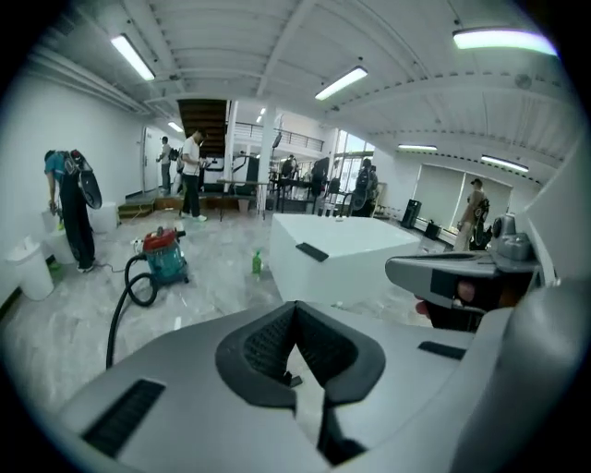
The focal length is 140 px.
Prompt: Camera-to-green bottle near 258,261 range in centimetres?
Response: 132 cm

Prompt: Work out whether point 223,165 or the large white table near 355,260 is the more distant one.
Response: point 223,165

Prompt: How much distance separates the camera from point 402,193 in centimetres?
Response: 417 cm

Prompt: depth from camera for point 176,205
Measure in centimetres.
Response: 262 cm

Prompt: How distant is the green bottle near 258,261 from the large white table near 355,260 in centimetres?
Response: 89 cm

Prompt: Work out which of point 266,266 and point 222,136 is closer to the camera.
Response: point 266,266

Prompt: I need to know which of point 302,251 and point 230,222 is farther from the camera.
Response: point 230,222

